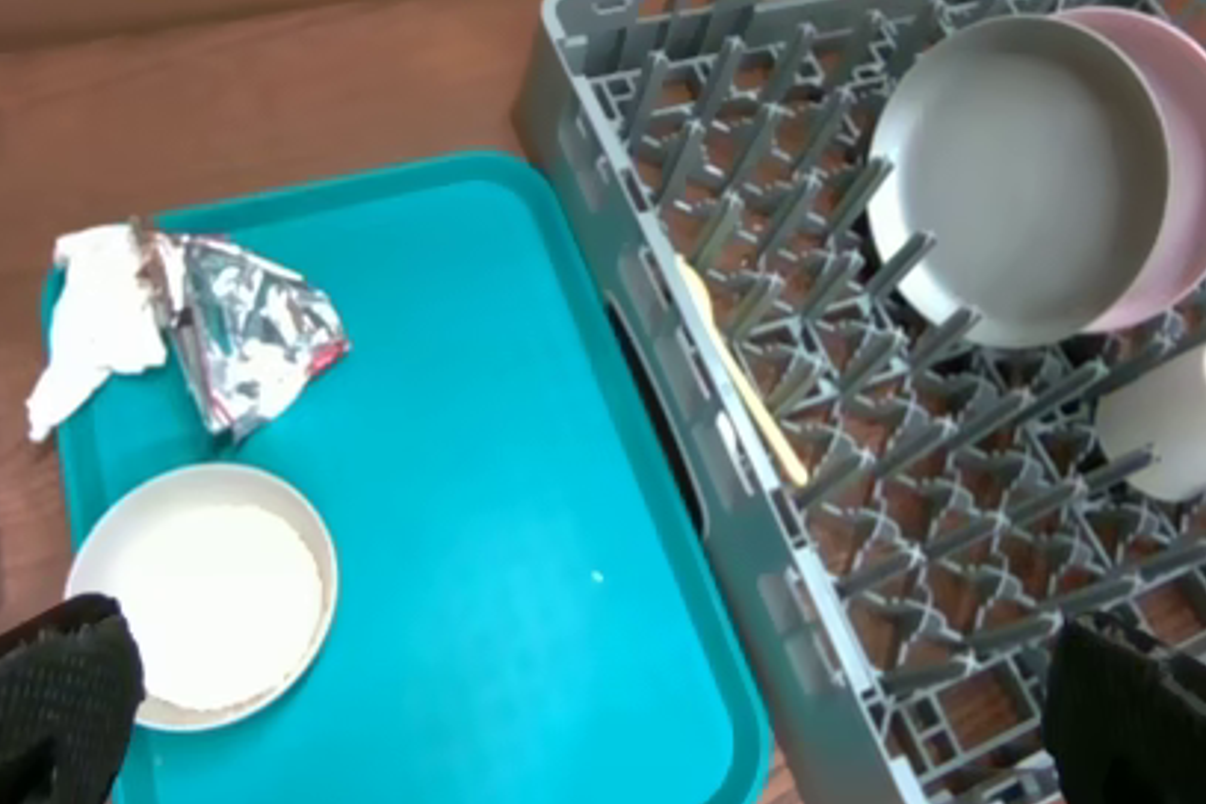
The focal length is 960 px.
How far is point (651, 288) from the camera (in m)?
0.525
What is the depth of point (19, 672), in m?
0.076
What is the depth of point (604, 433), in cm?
55.8
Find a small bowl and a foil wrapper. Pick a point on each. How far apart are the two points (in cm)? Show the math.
Small bowl: at (208, 483), depth ≈ 48.5 cm
Foil wrapper: at (252, 323), depth ≈ 51.2 cm
Difference across the image ≈ 8.1 cm
Depth difference = 51.2 − 48.5 = 2.7 cm
Straight-line distance = √(difference across the image² + depth difference²) = √(8.1² + 2.7²) = 8.5 cm
